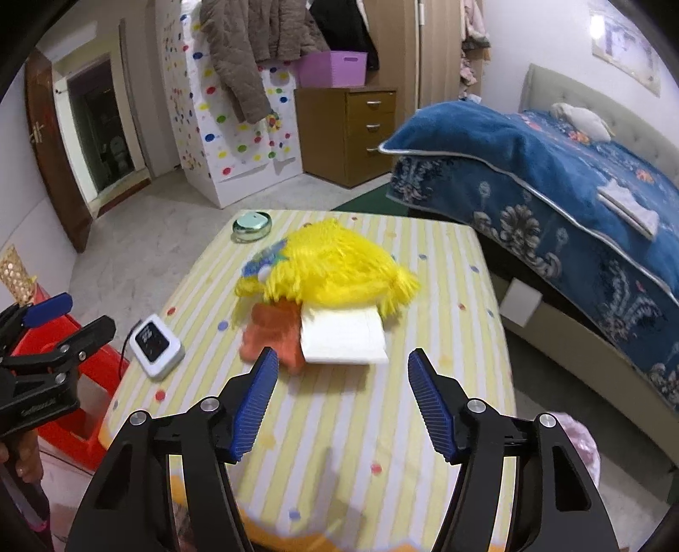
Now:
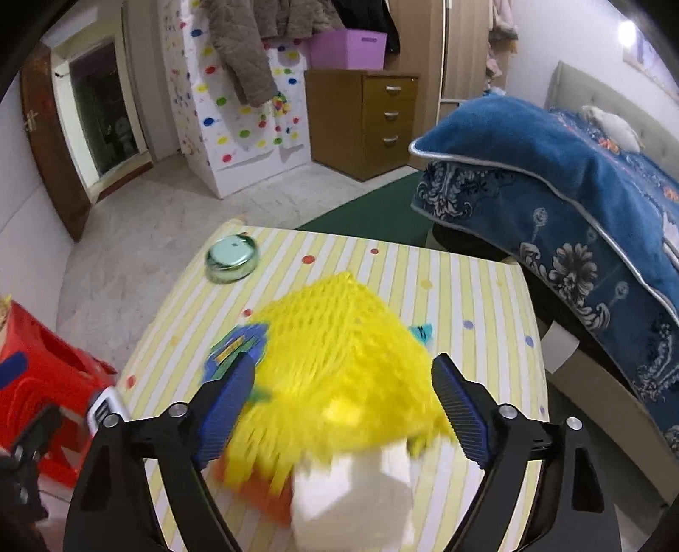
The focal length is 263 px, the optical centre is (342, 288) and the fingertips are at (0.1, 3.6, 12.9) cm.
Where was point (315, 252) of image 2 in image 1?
[312, 221]
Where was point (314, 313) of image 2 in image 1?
[313, 237]
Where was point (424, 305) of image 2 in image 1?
[389, 246]
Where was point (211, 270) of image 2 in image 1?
[237, 234]
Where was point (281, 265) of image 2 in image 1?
[289, 229]
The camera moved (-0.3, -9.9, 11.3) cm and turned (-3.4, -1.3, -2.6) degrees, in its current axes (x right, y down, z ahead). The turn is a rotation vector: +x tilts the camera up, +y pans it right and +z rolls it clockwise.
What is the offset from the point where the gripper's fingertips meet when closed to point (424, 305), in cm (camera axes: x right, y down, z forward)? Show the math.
Same point in image 1: (389, 246)
Lens distortion: small
Without the rotation = (389, 246) rotated by (3.4, 1.3, 2.6) degrees = (398, 232)
Parallax in y = 232 - 305 = -73 px
Pixels from centre = 232 - 288 = -56 px
Depth = (focal length × move down - pixels from centre × move ahead) / parallax = (263 × (-9.9) - (-56) × 11.3) / (-73) = (-2603.7 - (-632.8)) / (-73) = -1970.9 / (-73) = 27.0 cm
Right of the camera ≈ 8.7 cm
Down from the camera ≈ 1.8 cm
Offset = (right, down, depth) - fingertips = (8.7, 1.8, 27.0) - (0.1, 3.6, 12.9) = (8.6, -1.8, 14.1) cm
Would the fingertips close on that exact spot? no
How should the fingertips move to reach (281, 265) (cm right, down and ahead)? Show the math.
Same point in image 1: (289, 229)
Lens distortion: small
Without the rotation = (289, 229) rotated by (3.4, 1.3, 2.6) degrees = (298, 210)
Parallax in y = 210 - 265 = -55 px
Pixels from centre = 210 - 288 = -78 px
Depth = (focal length × move down - pixels from centre × move ahead) / parallax = (263 × (-9.9) - (-78) × 11.3) / (-55) = (-2603.7 - (-881.4)) / (-55) = -1722.3 / (-55) = 31.3 cm
Right of the camera ≈ -7.4 cm
Down from the camera ≈ -2.9 cm
Offset = (right, down, depth) - fingertips = (-7.4, -2.9, 31.3) - (0.1, 3.6, 12.9) = (-7.5, -6.5, 18.4) cm
Would the fingertips close on that exact spot? no
